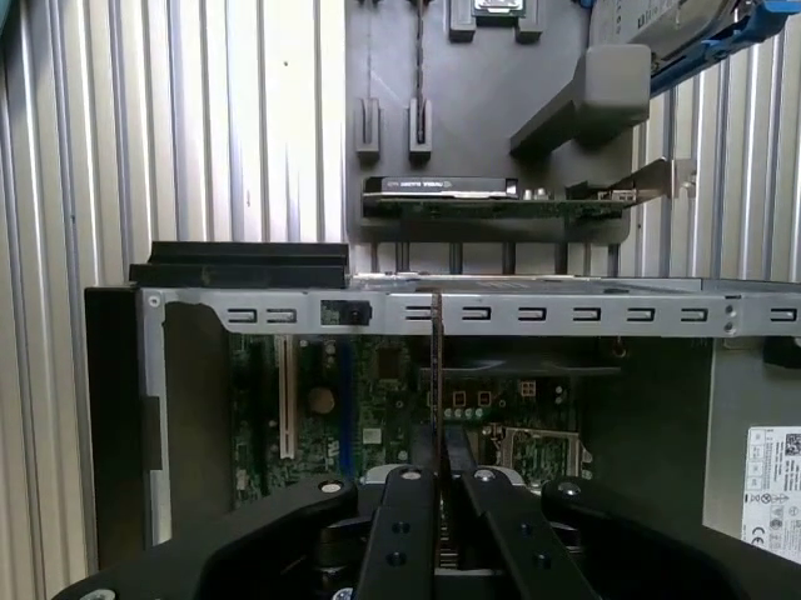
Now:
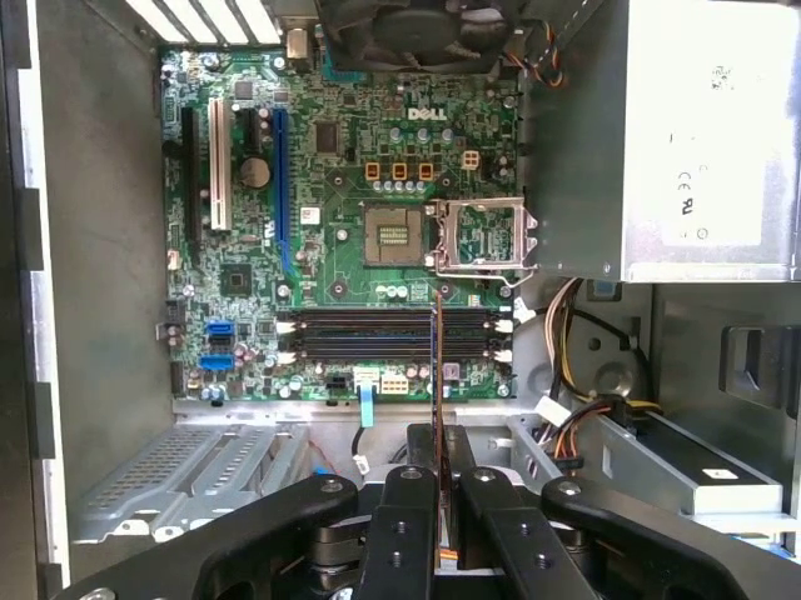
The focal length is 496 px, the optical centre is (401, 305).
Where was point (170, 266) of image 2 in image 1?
[238, 486]
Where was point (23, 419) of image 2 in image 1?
out of view
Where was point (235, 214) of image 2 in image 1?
[301, 435]
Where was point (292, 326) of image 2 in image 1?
hidden
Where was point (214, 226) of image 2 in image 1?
[283, 456]
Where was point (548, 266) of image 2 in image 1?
hidden
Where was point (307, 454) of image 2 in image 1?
out of view
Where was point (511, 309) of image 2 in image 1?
hidden
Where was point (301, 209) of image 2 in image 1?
[363, 430]
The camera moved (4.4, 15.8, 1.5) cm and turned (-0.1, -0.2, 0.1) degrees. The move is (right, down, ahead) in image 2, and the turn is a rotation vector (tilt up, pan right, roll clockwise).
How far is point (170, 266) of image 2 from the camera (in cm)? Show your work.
In image 1: (238, 486)
Lens distortion: small
Without the rotation = (238, 486) rotated by (0.1, 0.2, -0.1) degrees = (240, 485)
Parallax in y = 485 - 266 = 219 px
Pixels from centre = 485 - 305 = 180 px
Depth = (focal length * move down - pixels from centre * move ahead) / parallax = (496 * 15.8 - 180 * 1.5) / 219 = (7836.8 - 270) / 219 = 7566.8 / 219 = 34.6 cm
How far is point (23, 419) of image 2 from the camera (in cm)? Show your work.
In image 1: out of view, so can't triangulate
Depth by eye ~ 19.6 cm
